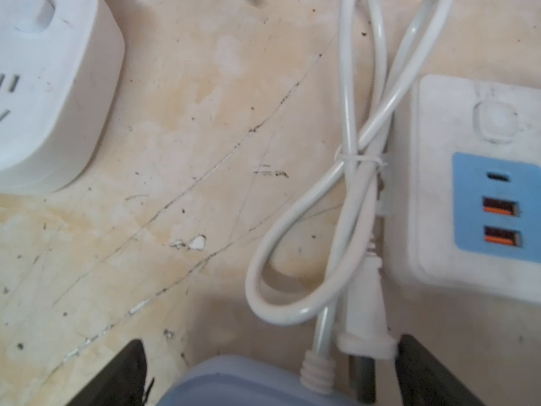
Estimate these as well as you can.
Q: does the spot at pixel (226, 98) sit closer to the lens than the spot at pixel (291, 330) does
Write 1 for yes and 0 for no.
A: 0
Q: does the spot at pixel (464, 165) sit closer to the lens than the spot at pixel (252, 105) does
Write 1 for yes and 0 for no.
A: 1
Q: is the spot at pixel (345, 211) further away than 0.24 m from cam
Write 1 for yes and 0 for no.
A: 0
